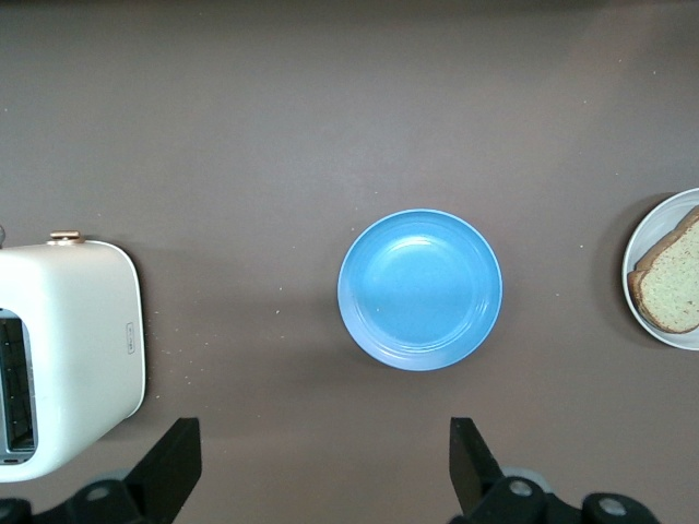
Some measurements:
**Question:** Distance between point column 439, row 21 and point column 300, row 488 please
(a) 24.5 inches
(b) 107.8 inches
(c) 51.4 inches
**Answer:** (a)

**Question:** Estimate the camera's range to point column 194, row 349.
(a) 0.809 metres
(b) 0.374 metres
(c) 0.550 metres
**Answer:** (c)

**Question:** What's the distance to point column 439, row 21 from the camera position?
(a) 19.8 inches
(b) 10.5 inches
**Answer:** (a)

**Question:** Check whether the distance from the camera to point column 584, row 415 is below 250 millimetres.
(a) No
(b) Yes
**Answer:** (a)

